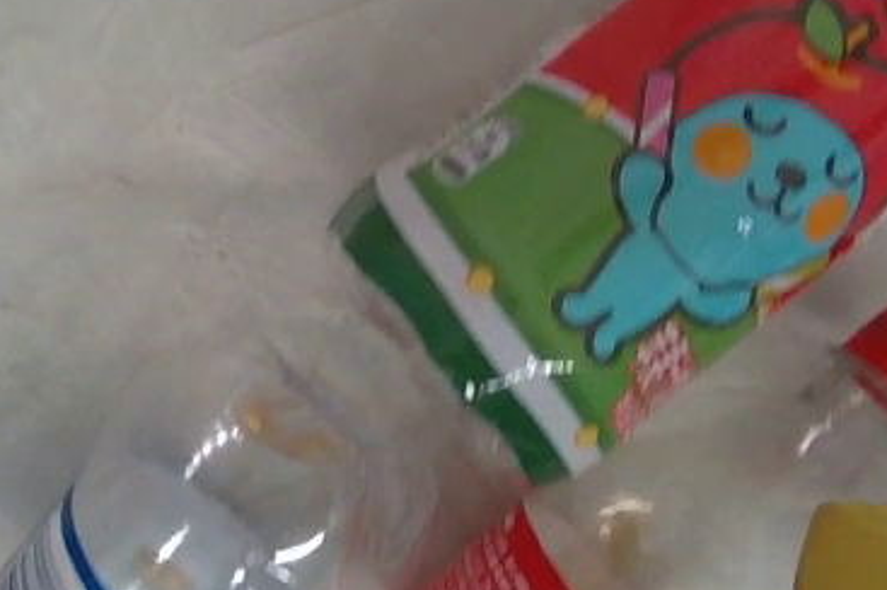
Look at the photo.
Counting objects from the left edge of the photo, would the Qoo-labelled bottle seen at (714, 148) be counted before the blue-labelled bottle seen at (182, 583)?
No.

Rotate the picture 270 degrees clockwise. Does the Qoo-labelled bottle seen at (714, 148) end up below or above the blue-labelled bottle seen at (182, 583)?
Above.

